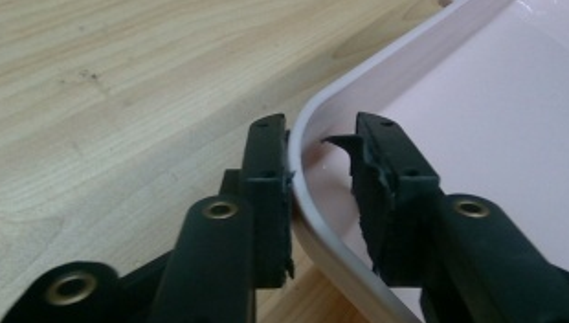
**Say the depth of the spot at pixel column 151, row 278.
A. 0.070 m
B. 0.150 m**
A.

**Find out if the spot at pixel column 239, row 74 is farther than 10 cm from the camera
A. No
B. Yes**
B.

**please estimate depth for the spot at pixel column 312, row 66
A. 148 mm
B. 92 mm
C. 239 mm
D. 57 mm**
C.

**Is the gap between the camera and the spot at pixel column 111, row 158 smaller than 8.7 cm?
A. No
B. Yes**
A.

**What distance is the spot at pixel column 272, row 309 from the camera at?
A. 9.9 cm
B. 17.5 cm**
B.

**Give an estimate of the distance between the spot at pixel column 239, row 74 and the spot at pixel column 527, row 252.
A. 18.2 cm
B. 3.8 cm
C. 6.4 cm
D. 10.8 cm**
A.

